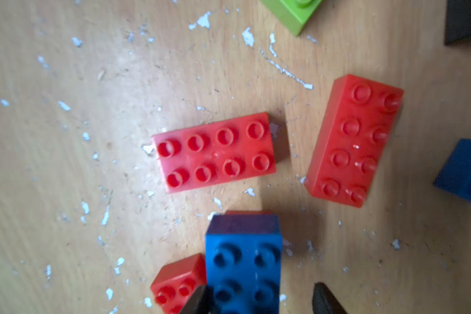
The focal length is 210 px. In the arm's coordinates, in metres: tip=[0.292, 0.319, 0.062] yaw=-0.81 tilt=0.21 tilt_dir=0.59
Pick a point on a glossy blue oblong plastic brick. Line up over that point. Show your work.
Glossy blue oblong plastic brick: at (243, 259)
Going straight down, the gripper lands at: (256, 296)
Error right in the image ≈ -0.005 m
Error up in the image ≈ 0.020 m
Image right, in the arm's axes = (cos(yaw), sin(yaw)) = (cos(-0.81), sin(-0.81)) = (0.689, -0.724)
Image up, in the arm's axes = (-sin(yaw), cos(yaw)) = (0.724, 0.689)
Move = error right × image right + error up × image up = -0.005 × (0.689, -0.724) + 0.020 × (0.724, 0.689) = (0.011, 0.017) m
New position = tip + move = (0.292, 0.319) + (0.011, 0.017) = (0.303, 0.336) m
Distance to move = √(0.011² + 0.017²) = 0.02025 m
Already lined up (within 0.02 m)? 0.02025 ≥ 0.02, so no
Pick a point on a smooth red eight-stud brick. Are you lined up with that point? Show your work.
Smooth red eight-stud brick: at (215, 152)
Going straight down, the gripper lands at: (256, 296)
Error right in the image ≈ -0.020 m
Error up in the image ≈ 0.055 m
Image right, in the arm's axes = (cos(yaw), sin(yaw)) = (cos(-0.81), sin(-0.81)) = (0.689, -0.724)
Image up, in the arm's axes = (-sin(yaw), cos(yaw)) = (0.724, 0.689)
Move = error right × image right + error up × image up = -0.020 × (0.689, -0.724) + 0.055 × (0.724, 0.689) = (0.026, 0.052) m
New position = tip + move = (0.292, 0.319) + (0.026, 0.052) = (0.318, 0.371) m
Distance to move = √(0.026² + 0.052²) = 0.058 m
Lined up (within 0.02 m)? 0.058 ≥ 0.02, so no
